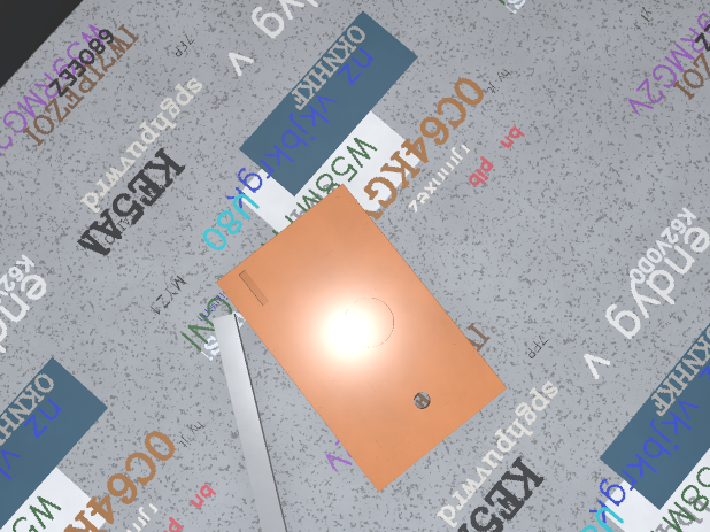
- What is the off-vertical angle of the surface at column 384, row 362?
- 90 degrees
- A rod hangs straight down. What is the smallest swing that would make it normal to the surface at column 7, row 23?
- 90 degrees
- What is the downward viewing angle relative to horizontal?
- 84 degrees
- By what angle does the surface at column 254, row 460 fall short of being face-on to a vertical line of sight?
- 0 degrees
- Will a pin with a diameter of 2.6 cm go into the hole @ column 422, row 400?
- no
